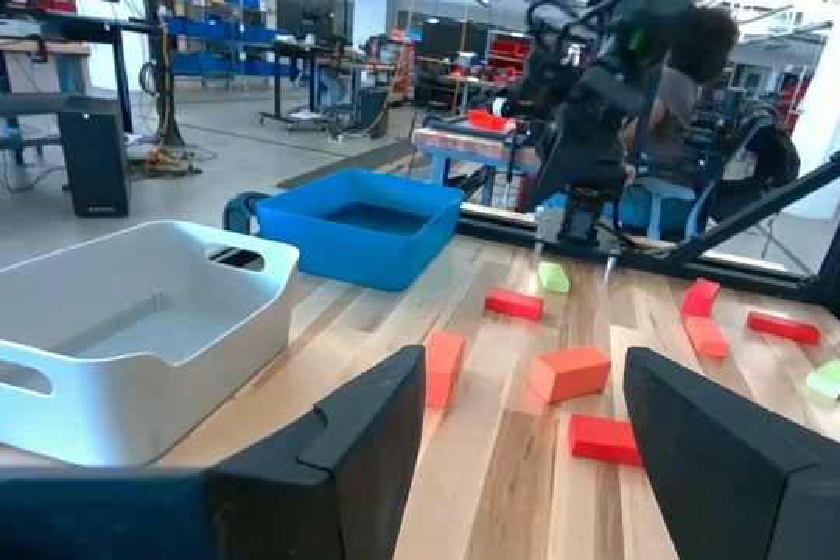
(1) How long is the orange block near (570, 372) please? Measure in centimeters. A rough figure will do.
Solution: I make the orange block near (570, 372) about 7 cm.
(2) Determine whether the orange block near (570, 372) is wider than 2 cm.
Solution: Yes
(3) the depth at the orange block near (570, 372)? Measure in centimeters. A rough figure will do.
Solution: Approximately 40 cm.
(4) What distance is the green cube near (836, 378) from the camera at? Measure in centimeters. A rough figure will do.
Solution: I'd say 48 cm.
